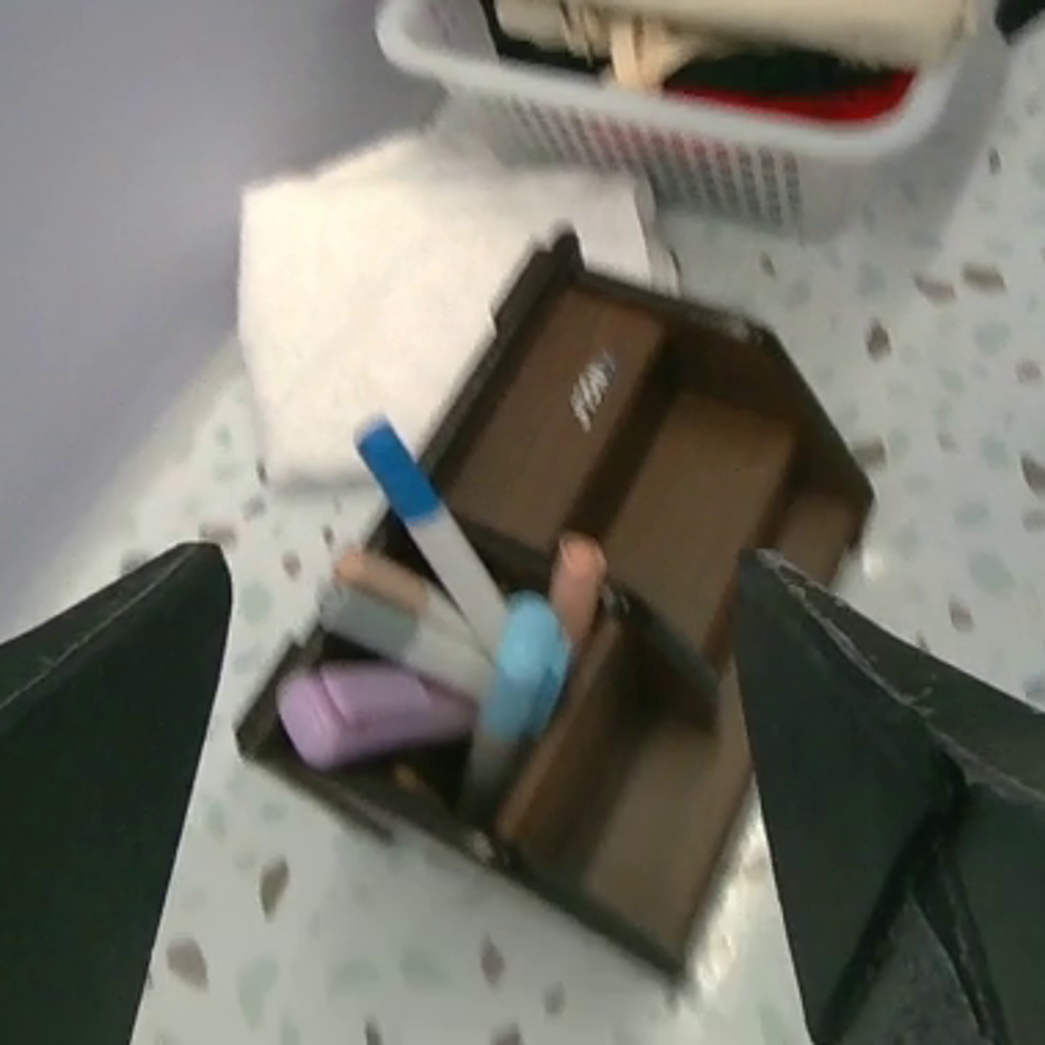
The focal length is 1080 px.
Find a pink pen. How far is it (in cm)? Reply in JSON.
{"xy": [343, 712], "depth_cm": 28.0}
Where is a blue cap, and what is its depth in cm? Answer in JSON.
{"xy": [412, 494], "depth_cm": 30.0}
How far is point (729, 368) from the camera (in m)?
0.37
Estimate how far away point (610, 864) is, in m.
0.35
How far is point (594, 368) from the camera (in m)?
0.35
